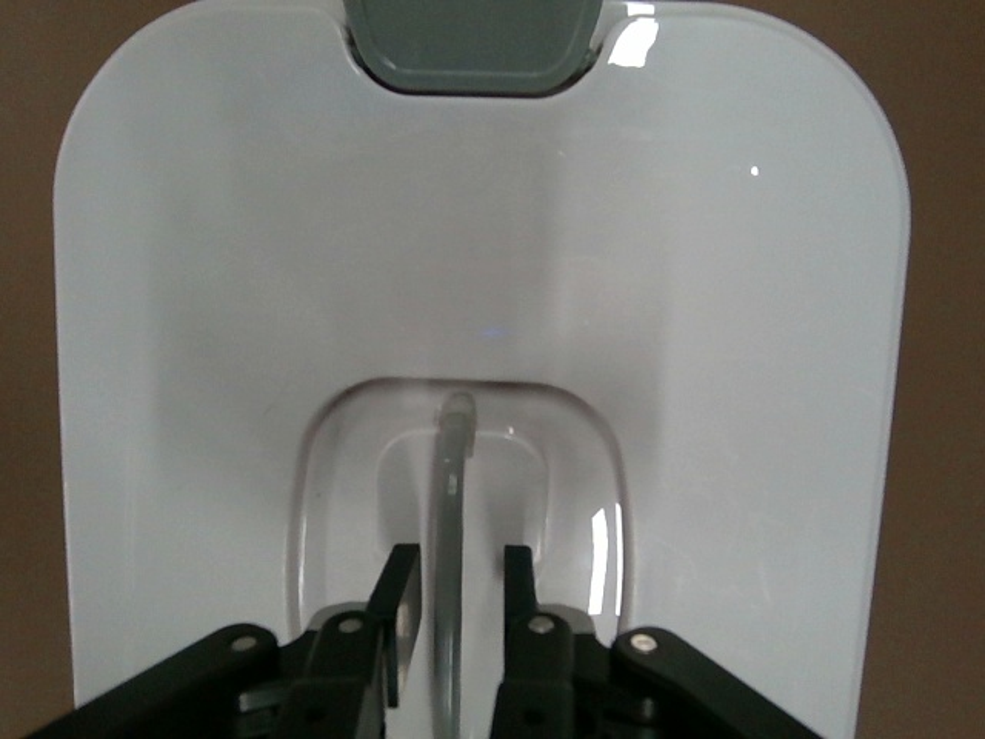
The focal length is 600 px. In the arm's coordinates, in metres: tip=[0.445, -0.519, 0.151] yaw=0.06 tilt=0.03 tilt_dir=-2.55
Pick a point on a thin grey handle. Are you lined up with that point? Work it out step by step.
Thin grey handle: pixel (451, 525)
Where the gripper would land: (459, 601)
Offset right in the image ≈ -0.001 m
Offset up in the image ≈ 0.022 m
Image right, in the arm's axes = (cos(yaw), sin(yaw)) = (cos(0.06), sin(0.06)) = (0.998, 0.060)
Image up, in the arm's axes = (-sin(yaw), cos(yaw)) = (-0.060, 0.998)
Move = offset right * image right + offset up * image up = -0.001 * (0.998, 0.060) + 0.022 * (-0.060, 0.998) = (-0.002, 0.022) m
New position = tip + move = (0.445, -0.519) + (-0.002, 0.022) = (0.443, -0.497) m
Length of the move = sqrt((-0.002)^2 + 0.022^2) = 0.022 m
Lined up (within 0.02 m)? 0.022 >= 0.02, so no
